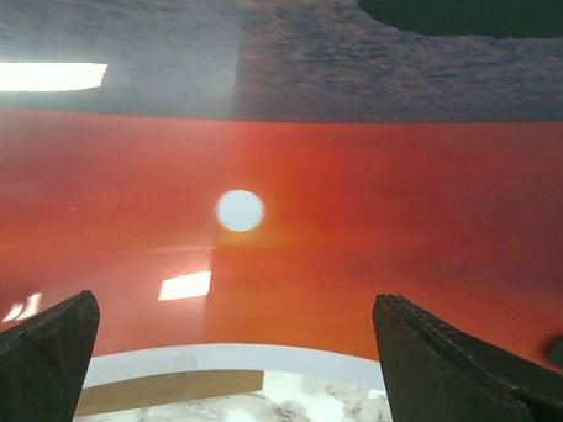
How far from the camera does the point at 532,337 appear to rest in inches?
9.08

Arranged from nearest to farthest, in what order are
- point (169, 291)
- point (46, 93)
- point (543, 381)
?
1. point (543, 381)
2. point (46, 93)
3. point (169, 291)

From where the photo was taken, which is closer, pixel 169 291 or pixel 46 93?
pixel 46 93

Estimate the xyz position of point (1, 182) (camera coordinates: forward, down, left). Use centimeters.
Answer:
(22.9, -1.4, 13.6)

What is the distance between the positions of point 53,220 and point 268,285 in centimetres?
13.4

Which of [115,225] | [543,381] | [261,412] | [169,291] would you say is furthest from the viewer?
[261,412]

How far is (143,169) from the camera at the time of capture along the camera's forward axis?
0.876ft

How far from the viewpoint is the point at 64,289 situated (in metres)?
0.248

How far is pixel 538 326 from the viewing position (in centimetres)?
23.1

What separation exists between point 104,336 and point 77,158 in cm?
9.9

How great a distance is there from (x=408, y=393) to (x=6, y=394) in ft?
0.292

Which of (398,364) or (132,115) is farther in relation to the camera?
(132,115)

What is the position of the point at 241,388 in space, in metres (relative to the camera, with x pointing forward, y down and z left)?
(0.318, 0.120, 0.027)

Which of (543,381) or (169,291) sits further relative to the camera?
(169,291)

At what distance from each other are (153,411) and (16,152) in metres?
0.169

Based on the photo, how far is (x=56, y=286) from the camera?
0.245 m

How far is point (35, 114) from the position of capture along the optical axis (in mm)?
235

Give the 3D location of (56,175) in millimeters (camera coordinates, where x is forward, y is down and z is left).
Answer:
(242, -18, 115)

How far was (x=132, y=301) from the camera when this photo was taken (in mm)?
269

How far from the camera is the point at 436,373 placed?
98 millimetres

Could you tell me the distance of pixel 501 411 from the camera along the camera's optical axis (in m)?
0.073

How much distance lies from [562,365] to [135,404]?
227 millimetres

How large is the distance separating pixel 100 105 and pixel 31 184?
5.4 cm
